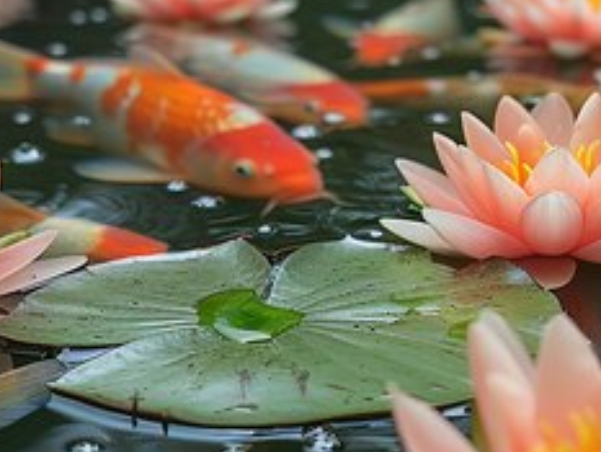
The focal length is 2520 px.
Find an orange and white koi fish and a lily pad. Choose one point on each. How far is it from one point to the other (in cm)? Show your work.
Orange and white koi fish: pixel (140, 117), depth ≈ 114.7 cm
Lily pad: pixel (274, 329), depth ≈ 90.2 cm
Gap across the image ≈ 10.4 cm
Depth gap = 114.7 - 90.2 = 24.5 cm
Straight-line distance = √(gap across the image² + depth gap²) = √(10.4² + 24.5²) = 26.6 cm
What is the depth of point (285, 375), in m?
0.867
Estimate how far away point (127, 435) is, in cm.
84.3
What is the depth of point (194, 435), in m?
0.842
